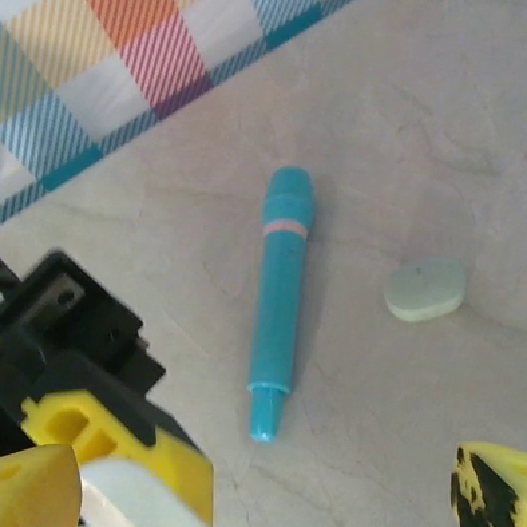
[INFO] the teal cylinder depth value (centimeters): 41.2
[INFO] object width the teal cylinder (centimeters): 3.3
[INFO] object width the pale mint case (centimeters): 5.8
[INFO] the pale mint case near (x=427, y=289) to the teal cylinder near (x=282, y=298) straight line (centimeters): 10.8
